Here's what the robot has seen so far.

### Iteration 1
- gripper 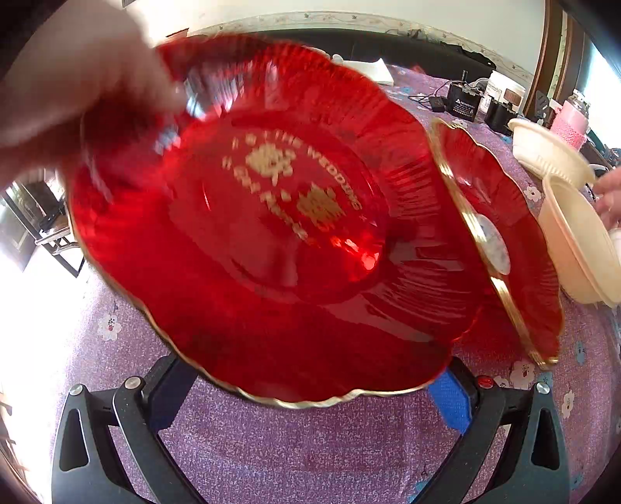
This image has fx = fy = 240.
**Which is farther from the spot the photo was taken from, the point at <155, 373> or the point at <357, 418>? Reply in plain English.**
The point at <357, 418>, it's more distant.

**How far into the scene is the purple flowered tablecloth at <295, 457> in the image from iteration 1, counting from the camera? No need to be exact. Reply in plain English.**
The purple flowered tablecloth at <295, 457> in the image from iteration 1 sits about 3 inches away.


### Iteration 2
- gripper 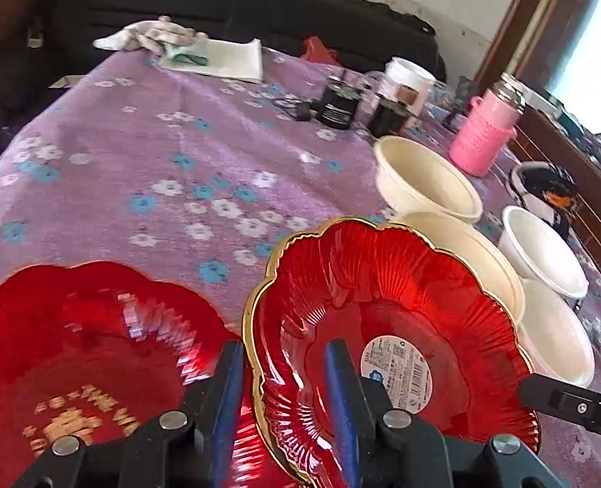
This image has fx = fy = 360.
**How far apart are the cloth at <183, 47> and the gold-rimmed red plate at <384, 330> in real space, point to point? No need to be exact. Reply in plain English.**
About 22 inches apart.

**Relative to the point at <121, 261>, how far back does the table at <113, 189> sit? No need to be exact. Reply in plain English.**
The gap is 2 inches.

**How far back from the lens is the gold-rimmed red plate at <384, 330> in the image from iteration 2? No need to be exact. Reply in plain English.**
Close to 7 inches.

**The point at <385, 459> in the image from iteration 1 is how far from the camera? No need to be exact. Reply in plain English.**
About 3 inches from the camera.

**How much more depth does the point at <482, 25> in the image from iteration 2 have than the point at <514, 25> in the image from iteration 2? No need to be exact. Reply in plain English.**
Around 9 inches deeper.

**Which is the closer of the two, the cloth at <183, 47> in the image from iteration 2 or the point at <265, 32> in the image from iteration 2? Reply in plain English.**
The cloth at <183, 47> in the image from iteration 2 is the nearer one.

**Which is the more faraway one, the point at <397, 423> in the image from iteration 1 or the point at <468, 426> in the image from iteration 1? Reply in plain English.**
The point at <397, 423> in the image from iteration 1 is the farther one.

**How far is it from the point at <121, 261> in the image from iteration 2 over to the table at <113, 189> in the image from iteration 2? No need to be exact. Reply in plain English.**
Around 3 inches.

